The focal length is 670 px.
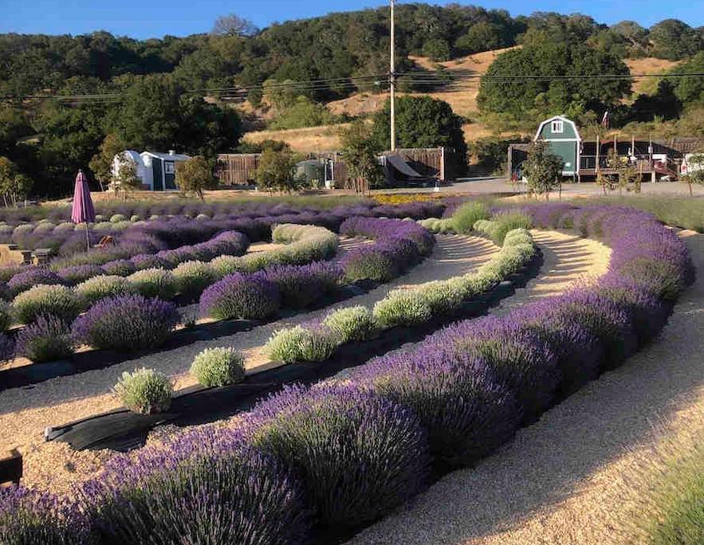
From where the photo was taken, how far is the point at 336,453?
131 inches

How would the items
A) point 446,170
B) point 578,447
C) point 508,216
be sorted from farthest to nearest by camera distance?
point 446,170, point 508,216, point 578,447

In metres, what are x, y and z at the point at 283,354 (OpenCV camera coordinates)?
(-0.62, 0.74, 6.00)

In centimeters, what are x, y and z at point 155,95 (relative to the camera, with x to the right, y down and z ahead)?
(-1403, -1269, 4781)

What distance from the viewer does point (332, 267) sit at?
9.92m

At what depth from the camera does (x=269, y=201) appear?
2788cm

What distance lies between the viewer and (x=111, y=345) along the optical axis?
6.84 meters

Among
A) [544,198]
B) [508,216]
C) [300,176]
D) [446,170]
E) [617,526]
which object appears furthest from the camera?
[446,170]

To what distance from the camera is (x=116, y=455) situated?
436 centimetres

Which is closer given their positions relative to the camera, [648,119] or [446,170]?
[446,170]

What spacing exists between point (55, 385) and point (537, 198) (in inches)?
944

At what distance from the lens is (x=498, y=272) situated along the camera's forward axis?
9.96 metres

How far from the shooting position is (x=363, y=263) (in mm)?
10828

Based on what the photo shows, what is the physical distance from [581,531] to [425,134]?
1939 inches

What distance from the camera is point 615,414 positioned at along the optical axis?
4875 mm

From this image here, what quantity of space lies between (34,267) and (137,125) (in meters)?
38.2

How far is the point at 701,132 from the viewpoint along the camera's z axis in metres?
50.8

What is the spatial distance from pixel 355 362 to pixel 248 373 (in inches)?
41.6

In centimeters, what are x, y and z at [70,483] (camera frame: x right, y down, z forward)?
(-169, 126, 400)

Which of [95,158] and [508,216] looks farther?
[95,158]

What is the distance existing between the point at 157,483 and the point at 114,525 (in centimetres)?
23

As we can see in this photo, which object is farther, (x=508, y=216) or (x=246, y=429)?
(x=508, y=216)

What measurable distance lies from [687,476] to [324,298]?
6861mm
